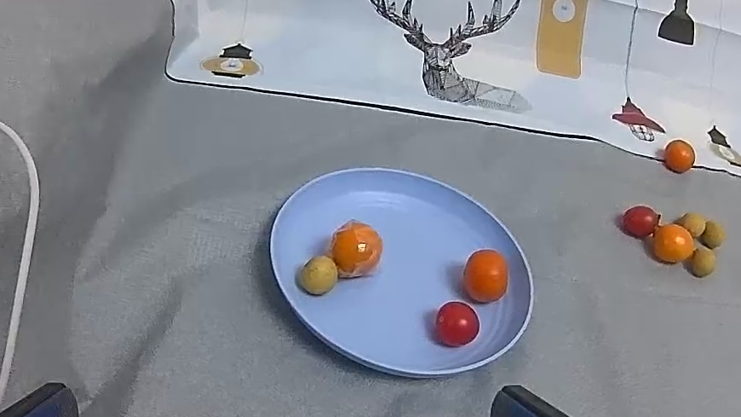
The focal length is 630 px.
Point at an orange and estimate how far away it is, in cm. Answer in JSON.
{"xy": [356, 246], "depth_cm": 43.9}
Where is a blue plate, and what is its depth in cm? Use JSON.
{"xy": [375, 320], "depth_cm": 43.2}
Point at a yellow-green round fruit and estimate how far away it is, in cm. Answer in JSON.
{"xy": [318, 273], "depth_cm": 43.2}
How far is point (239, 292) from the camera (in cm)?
43.5
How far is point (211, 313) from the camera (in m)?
0.419
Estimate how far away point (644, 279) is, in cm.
49.3
